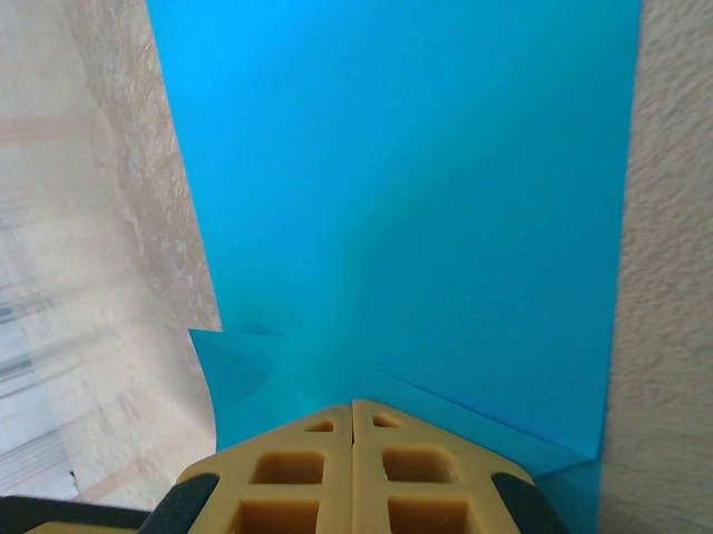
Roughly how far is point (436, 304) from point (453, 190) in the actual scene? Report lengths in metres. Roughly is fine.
0.02 metres
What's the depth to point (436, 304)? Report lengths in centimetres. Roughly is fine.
7 centimetres
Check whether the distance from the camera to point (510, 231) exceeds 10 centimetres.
Nope
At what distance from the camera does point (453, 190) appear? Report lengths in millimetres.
62 millimetres
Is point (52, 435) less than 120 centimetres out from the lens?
Yep
